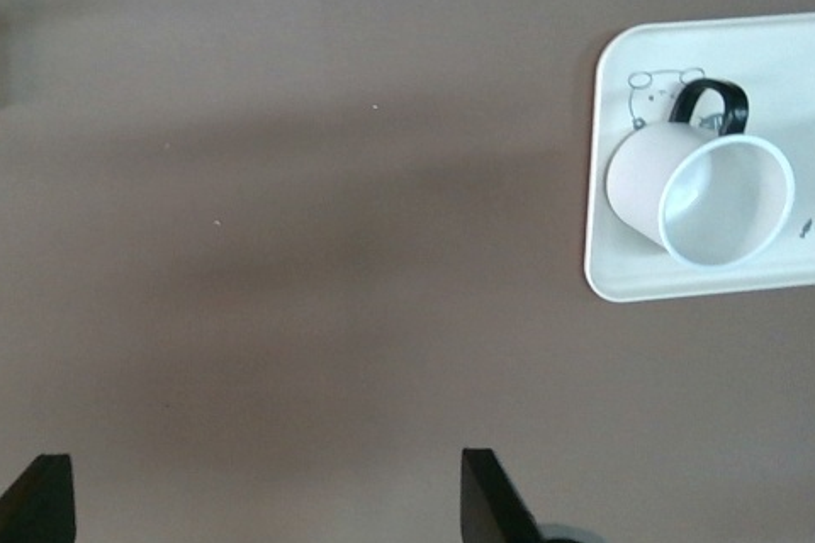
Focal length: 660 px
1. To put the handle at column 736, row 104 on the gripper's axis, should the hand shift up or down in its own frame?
Up
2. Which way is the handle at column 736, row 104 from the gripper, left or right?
right
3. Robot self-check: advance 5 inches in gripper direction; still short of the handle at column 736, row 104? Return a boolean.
True
